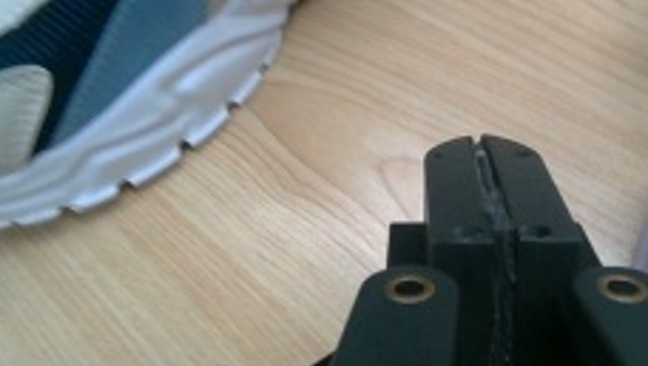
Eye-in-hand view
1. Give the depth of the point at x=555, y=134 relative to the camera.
roughly 16.0 cm
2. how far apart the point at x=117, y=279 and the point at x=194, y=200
roughly 2.8 cm
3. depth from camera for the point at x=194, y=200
roughly 17.9 cm
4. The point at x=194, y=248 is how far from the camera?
roughly 17.2 cm
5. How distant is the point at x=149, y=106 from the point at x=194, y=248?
roughly 4.0 cm
